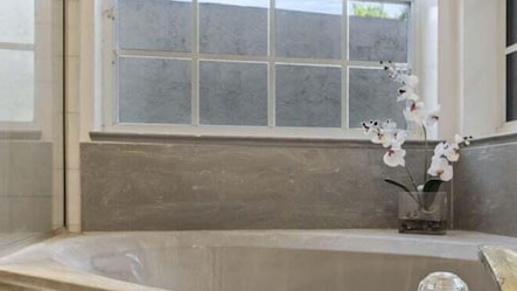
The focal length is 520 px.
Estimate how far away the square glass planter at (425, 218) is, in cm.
160.8
